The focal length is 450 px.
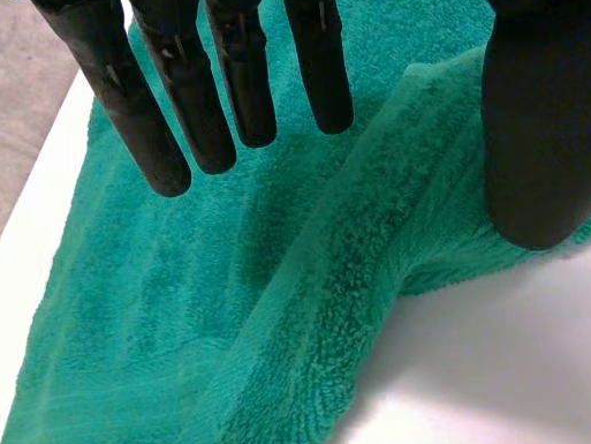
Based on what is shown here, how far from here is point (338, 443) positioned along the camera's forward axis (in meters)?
0.134

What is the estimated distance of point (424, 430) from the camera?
12.4cm

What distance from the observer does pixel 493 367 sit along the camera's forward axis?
4.72 inches

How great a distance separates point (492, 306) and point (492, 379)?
21 mm

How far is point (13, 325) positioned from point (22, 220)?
0.546ft

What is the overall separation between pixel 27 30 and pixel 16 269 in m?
0.336

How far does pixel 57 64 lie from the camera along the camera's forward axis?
622 mm

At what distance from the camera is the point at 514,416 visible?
11.2 cm

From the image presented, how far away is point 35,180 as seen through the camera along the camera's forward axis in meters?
0.552

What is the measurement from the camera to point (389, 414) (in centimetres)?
13.2

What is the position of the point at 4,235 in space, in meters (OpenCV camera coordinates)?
(-0.349, 0.017, 0.551)

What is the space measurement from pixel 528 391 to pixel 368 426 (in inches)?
1.85

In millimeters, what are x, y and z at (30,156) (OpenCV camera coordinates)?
(-340, -84, 591)

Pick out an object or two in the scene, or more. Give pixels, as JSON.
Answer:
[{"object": "towel", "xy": [173, 353]}]

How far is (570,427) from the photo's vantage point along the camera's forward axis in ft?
0.339

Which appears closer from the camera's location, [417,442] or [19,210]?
[417,442]

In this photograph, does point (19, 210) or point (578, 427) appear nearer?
point (578, 427)
